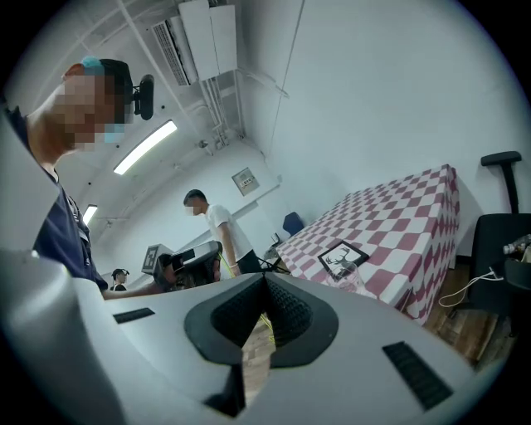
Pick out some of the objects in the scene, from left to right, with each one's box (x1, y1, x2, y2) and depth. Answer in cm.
- framed wall picture: [232, 168, 259, 196], 287.9 cm
- blue chair: [283, 212, 304, 237], 226.6 cm
- framed wall picture: [318, 241, 369, 280], 44.4 cm
- clear plastic cup: [326, 263, 364, 292], 31.2 cm

